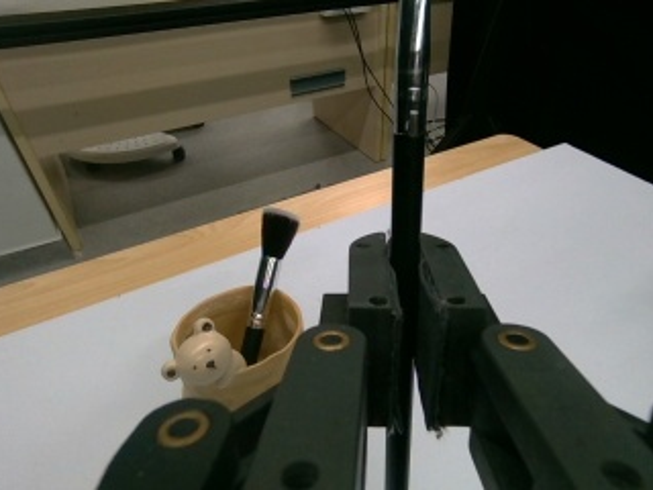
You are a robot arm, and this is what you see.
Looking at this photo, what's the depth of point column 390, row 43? Maybe 1619 mm.
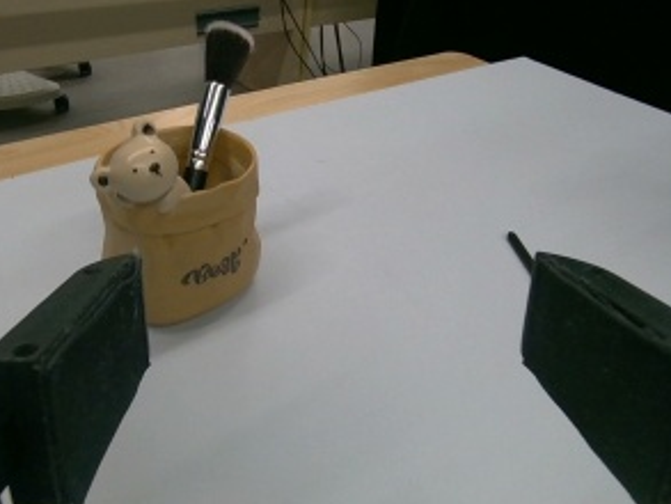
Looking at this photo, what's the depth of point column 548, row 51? Maybe 1216 mm.
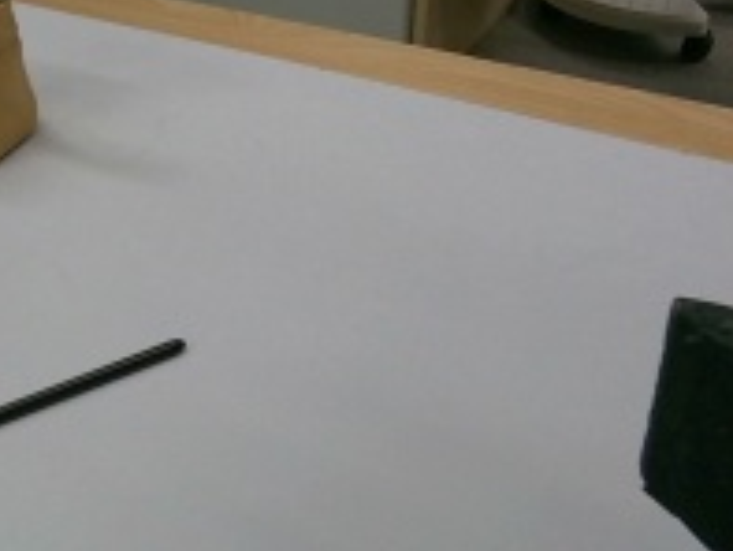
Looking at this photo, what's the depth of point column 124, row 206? Maybe 377 mm.
